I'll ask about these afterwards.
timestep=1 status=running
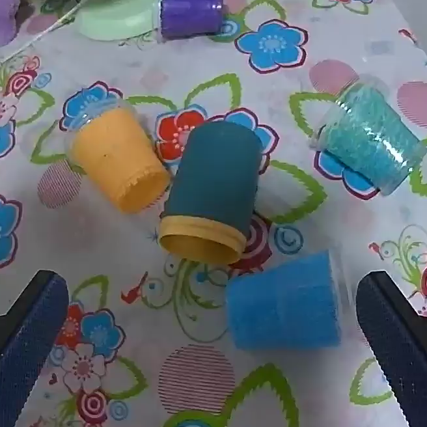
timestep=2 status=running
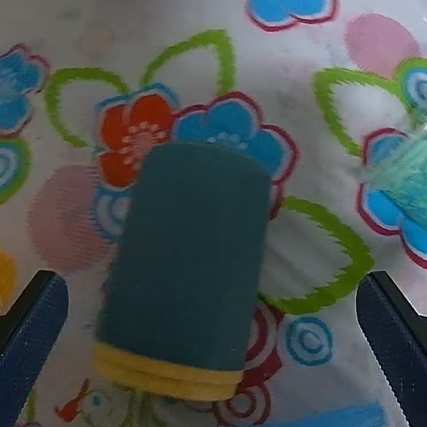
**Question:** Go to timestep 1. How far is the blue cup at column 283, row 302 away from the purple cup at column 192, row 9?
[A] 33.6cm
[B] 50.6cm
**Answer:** A

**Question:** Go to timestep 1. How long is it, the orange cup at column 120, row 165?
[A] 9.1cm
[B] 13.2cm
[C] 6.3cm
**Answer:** A

